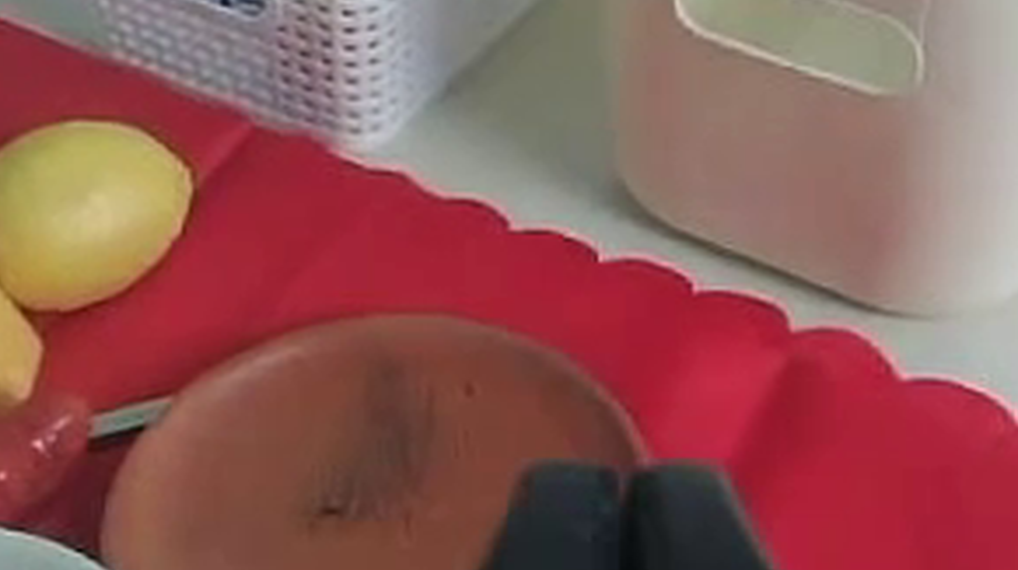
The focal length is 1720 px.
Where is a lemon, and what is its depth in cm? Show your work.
Position in the image: (71, 211)
Endpoints: (18, 136), (137, 279)
Span in pixels = √((137 - 18)² + (279 - 136)²) = 186 px
Physical span ≈ 5.7 cm
Distance from the camera = focal length × physical span / span in pixels = 1720 × 5.7 / 186 = 52.7 cm
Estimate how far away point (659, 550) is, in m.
0.100
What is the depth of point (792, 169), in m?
0.541
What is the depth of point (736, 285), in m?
0.574
